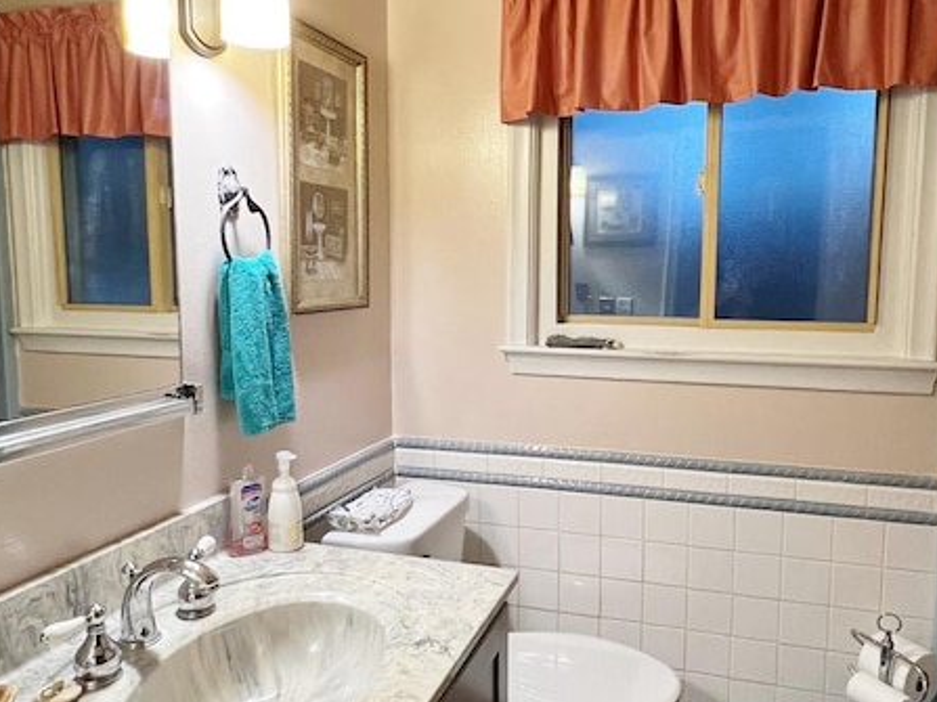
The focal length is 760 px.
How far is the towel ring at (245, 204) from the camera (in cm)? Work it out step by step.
Endpoints: (220, 169), (237, 255)
True span: about 16.8 cm
Apparent span = sqrt((237 - 220)^2 + (255 - 169)^2) = 88 px
Distance from the camera = focal length * true span / apparent span = 760 * 16.8 / 88 = 145.1 cm
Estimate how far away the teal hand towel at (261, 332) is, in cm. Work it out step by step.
Endpoints: (248, 256), (260, 435)
True span: about 33.5 cm
Apparent span = sqrt((260 - 248)^2 + (435 - 256)^2) = 179 px
Distance from the camera = focal length * true span / apparent span = 760 * 33.5 / 179 = 142.2 cm
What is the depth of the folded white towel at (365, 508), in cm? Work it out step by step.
Endpoints: (330, 528), (410, 489)
True span: about 20.7 cm
Apparent span = sqrt((410 - 330)^2 + (528 - 489)^2) = 89 px
Distance from the camera = focal length * true span / apparent span = 760 * 20.7 / 89 = 176.8 cm
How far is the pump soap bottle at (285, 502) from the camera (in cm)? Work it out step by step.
Endpoints: (286, 450), (285, 554)
True span: about 19.8 cm
Apparent span = sqrt((286 - 285)^2 + (554 - 450)^2) = 104 px
Distance from the camera = focal length * true span / apparent span = 760 * 19.8 / 104 = 144.7 cm
